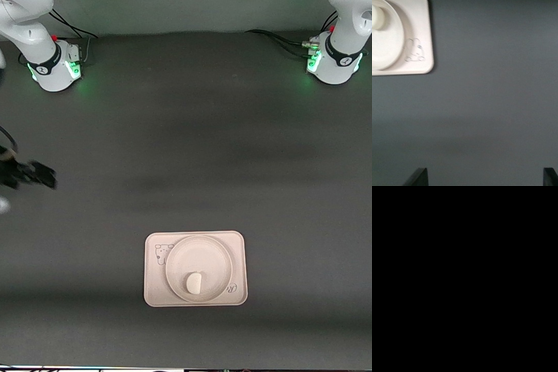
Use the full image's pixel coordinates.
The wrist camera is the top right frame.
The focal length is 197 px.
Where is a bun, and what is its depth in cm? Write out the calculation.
Pixel: (373, 16)
Edges: (373, 5), (373, 29)
Size in the image = 29 − 5 = 24 px
True size ≈ 6.0 cm
Distance = focal length × true size ÷ size in the image = 197 × 6.0 ÷ 24 = 49.2 cm
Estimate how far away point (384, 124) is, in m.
0.614
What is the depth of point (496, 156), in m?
0.595
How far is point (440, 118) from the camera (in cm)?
59.0
